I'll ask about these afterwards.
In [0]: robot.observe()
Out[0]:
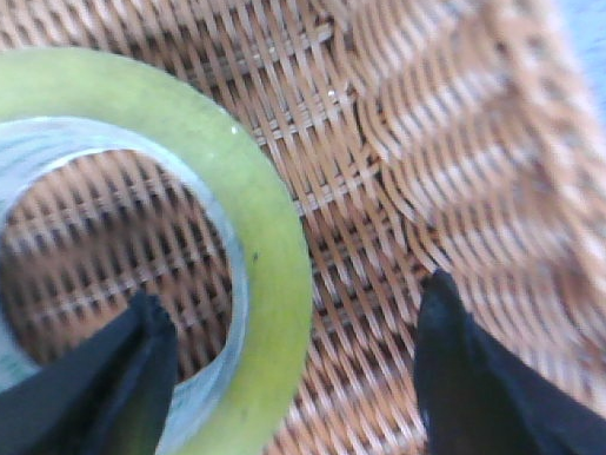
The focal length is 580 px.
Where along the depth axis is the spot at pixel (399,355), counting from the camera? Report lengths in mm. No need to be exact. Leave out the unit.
187

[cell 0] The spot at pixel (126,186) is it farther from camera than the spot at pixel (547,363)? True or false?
true

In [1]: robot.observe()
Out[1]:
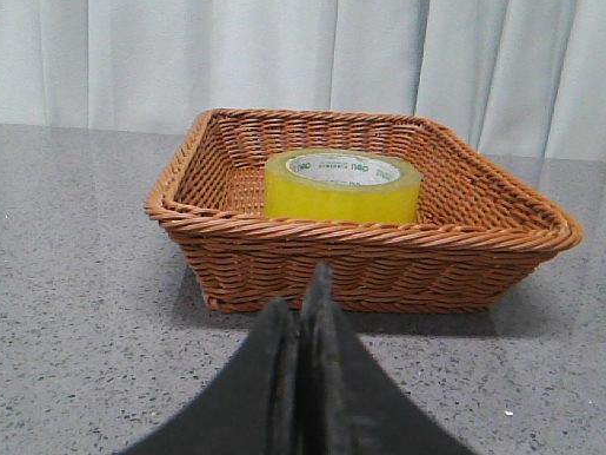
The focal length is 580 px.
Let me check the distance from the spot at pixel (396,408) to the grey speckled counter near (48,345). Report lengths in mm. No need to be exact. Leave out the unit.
263

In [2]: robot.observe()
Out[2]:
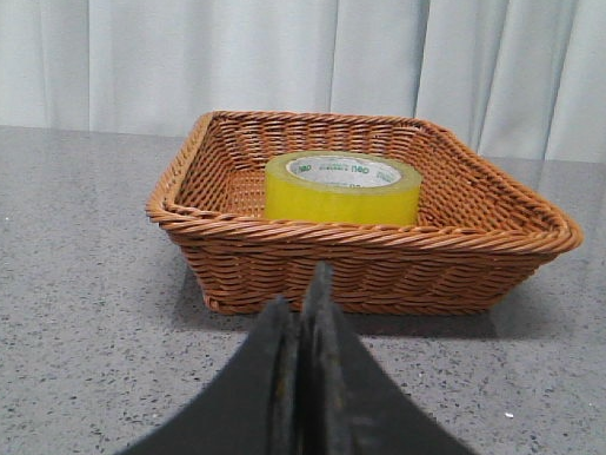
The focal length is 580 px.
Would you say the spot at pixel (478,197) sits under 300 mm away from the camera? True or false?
false

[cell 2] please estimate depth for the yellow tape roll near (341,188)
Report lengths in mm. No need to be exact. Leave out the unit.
368

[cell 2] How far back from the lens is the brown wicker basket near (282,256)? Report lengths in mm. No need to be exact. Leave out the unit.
303

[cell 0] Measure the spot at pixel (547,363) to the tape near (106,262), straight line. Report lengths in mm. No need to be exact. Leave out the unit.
133

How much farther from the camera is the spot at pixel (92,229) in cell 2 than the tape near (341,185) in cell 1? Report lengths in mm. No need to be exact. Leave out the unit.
85

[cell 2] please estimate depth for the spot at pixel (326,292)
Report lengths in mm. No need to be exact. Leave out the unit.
117

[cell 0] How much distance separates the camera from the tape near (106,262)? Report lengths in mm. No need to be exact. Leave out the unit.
183

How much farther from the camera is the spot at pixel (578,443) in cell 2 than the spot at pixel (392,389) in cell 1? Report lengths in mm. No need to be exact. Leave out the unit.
172

